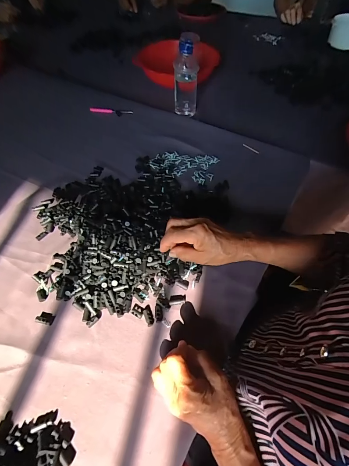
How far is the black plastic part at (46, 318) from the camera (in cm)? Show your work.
Opposite edges: (36, 316), (53, 321)
Physical size across the view ≈ 2.7 cm
Apparent size = √((53 - 36)² + (321 - 316)²) = 18 px
Focal length ≈ 260 px
Distance from the camera = focal length × physical size / apparent size = 260 × 2.7 / 18 = 39.0 cm
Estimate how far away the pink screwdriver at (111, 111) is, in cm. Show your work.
Opposite edges: (89, 109), (132, 113)
Physical size across the view ≈ 11.8 cm
Apparent size = √((132 - 89)² + (113 - 109)²) = 43 px
Distance from the camera = focal length × physical size / apparent size = 260 × 11.8 / 43 = 71.3 cm
